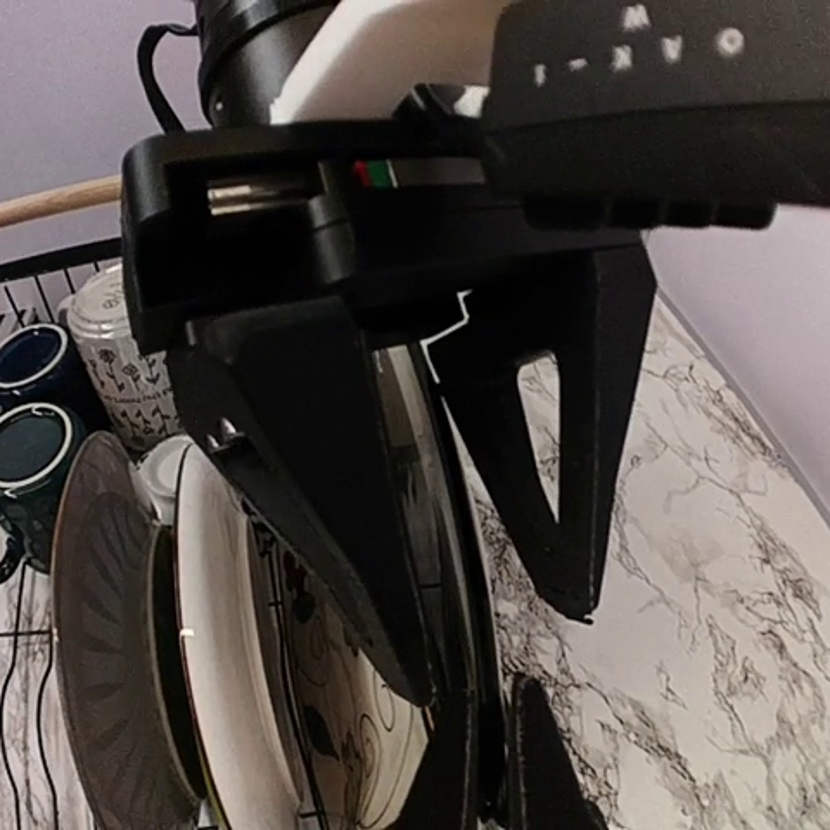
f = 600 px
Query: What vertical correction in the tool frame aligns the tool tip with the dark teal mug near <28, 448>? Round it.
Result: 6 cm down
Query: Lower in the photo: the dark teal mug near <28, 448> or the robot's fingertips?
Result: The robot's fingertips
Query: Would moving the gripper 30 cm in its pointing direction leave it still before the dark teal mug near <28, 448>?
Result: No
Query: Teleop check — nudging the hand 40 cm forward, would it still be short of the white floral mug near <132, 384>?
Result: No
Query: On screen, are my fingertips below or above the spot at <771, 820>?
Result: Above
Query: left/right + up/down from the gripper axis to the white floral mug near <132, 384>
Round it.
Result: 23 cm left; 5 cm down
